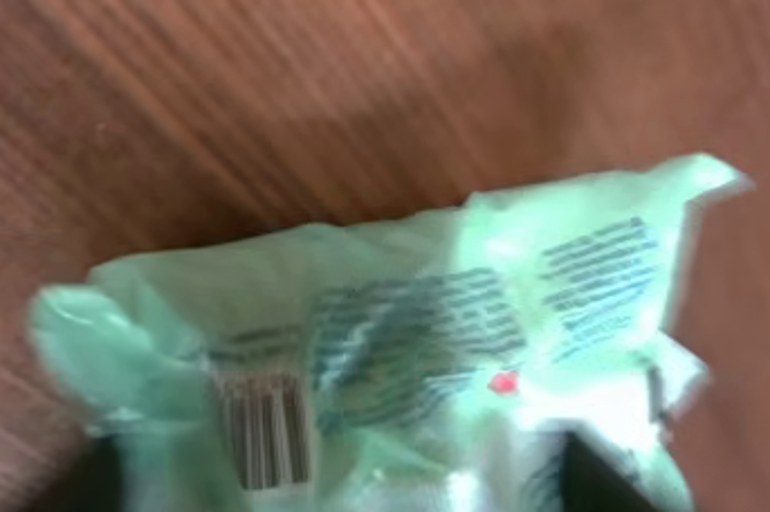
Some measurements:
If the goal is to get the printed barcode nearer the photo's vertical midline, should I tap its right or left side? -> left
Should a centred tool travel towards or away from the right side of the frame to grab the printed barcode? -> away from
